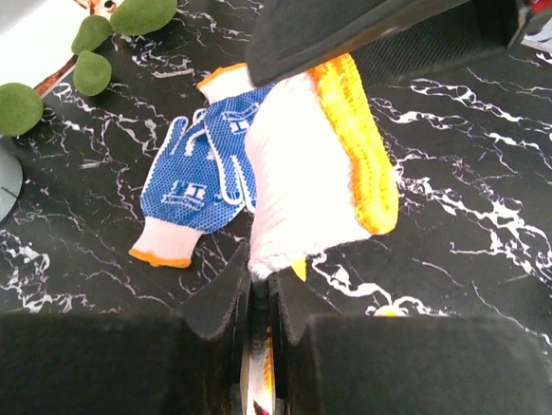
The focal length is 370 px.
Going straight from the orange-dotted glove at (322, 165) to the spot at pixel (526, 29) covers 0.098 m.
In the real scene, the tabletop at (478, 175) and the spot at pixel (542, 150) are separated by 0.079 m, point to point.
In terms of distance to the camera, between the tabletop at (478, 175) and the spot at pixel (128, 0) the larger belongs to the spot at pixel (128, 0).
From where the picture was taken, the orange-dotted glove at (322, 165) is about 0.099 m away.
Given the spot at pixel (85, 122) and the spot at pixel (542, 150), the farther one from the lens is the spot at pixel (85, 122).
